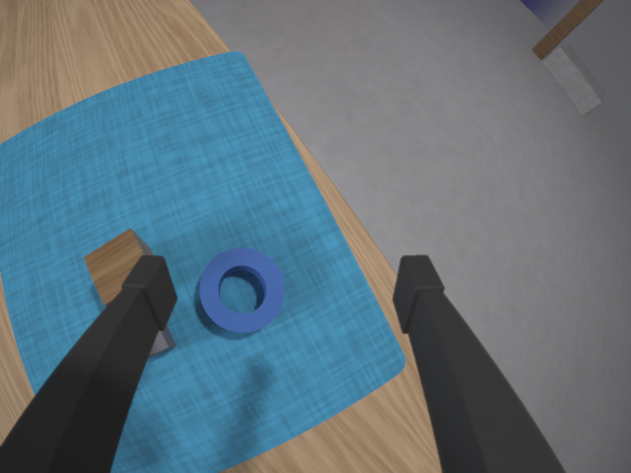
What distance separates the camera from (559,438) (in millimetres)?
911

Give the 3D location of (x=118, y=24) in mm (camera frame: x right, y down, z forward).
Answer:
(-237, -255, 258)

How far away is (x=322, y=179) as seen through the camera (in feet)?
0.843

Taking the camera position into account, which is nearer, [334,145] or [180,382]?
[180,382]

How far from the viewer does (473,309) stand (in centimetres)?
96.9

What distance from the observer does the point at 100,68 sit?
0.774 feet

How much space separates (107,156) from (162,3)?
0.238 meters

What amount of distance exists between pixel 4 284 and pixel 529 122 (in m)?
2.117

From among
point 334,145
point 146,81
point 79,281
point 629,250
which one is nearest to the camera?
point 79,281

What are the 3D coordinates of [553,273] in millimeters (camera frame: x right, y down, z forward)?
(1108, 172, 1140)

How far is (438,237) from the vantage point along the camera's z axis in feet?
3.323

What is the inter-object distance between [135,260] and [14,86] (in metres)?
0.308

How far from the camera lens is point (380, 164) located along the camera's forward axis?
1040mm

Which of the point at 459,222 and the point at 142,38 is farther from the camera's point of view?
the point at 459,222

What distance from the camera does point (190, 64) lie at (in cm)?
26.1

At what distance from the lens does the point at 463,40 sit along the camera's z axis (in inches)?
60.30

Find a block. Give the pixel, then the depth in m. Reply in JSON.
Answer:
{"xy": [114, 263], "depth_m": 0.154}

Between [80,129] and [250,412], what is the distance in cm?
28.0
